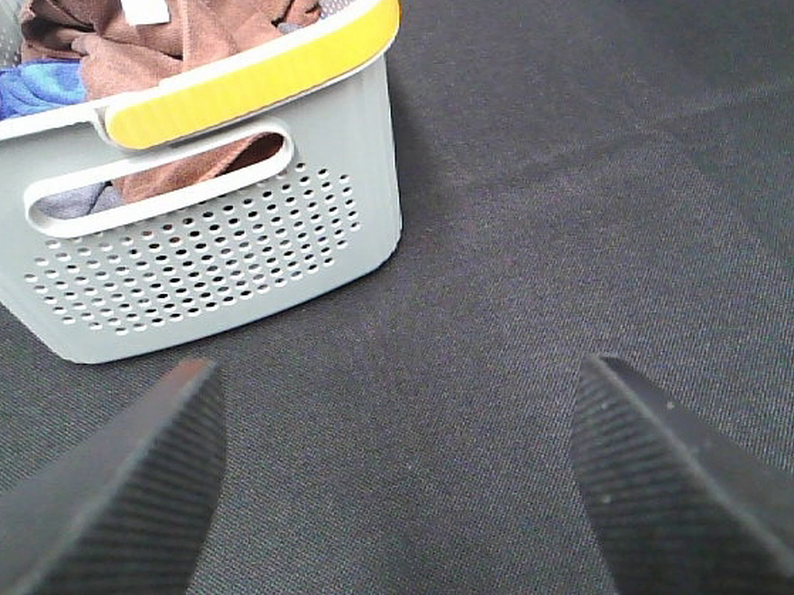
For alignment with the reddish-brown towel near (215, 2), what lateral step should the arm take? 0.124 m left to line up with the reddish-brown towel near (215, 2).
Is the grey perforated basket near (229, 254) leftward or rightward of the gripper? For the grey perforated basket near (229, 254), it's left.
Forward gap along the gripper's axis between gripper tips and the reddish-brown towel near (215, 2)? Estimated 0.430 m.
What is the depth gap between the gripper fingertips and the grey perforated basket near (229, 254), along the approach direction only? 0.244 m more.
